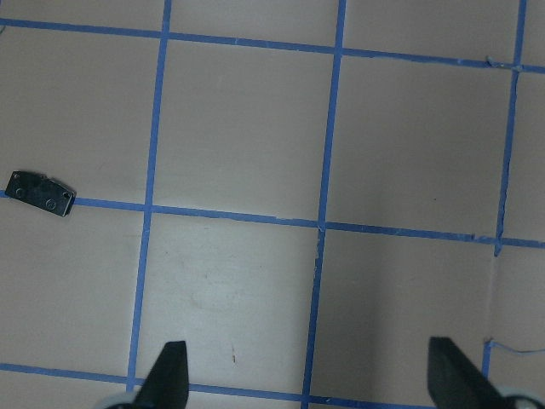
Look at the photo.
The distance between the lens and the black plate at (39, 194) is 0.534 m.
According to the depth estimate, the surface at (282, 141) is 0.542 m from the camera.
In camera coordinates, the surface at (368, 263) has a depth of 0.541 m.
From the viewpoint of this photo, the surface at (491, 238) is 0.540 m away.
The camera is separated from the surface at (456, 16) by 0.541 m.
